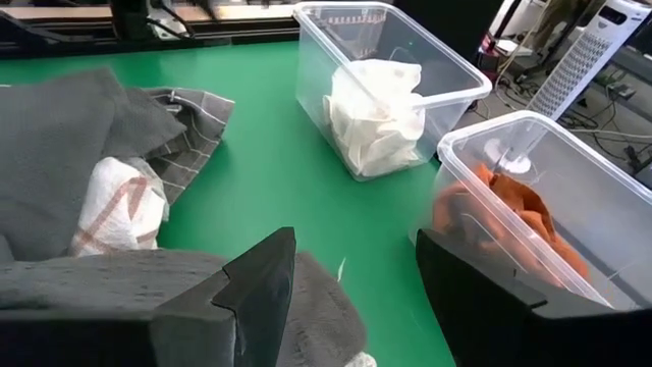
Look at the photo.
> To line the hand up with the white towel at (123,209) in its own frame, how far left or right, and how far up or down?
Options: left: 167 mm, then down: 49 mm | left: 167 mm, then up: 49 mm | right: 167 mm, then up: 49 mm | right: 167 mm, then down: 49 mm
left: 167 mm, then down: 49 mm
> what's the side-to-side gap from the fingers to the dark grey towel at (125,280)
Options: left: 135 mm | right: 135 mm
left: 135 mm
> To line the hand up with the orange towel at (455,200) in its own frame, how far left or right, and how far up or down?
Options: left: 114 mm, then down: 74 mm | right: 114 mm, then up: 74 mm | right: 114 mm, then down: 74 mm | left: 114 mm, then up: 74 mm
right: 114 mm, then down: 74 mm
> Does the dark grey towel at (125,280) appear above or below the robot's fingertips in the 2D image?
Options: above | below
below
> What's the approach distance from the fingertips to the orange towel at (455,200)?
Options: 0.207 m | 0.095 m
0.207 m
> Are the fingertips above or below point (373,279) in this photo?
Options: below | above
above
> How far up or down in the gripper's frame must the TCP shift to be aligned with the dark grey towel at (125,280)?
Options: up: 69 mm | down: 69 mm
down: 69 mm
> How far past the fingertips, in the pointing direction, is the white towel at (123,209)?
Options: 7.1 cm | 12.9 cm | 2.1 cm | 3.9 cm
12.9 cm
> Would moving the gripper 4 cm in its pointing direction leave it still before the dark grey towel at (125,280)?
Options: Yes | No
Yes
